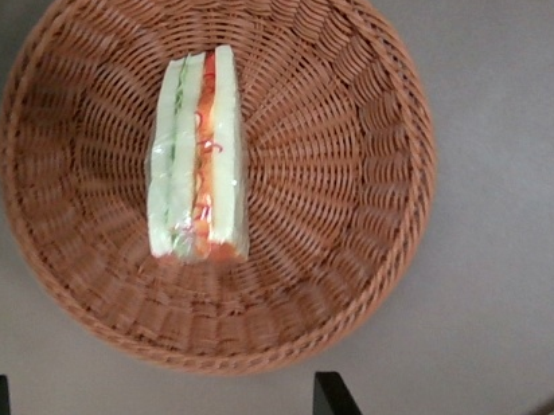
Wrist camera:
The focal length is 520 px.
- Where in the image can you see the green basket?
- Not visible
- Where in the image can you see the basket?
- 361,55
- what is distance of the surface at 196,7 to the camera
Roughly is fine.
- 0.36 meters
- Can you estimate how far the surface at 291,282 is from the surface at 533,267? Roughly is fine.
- 0.18 meters
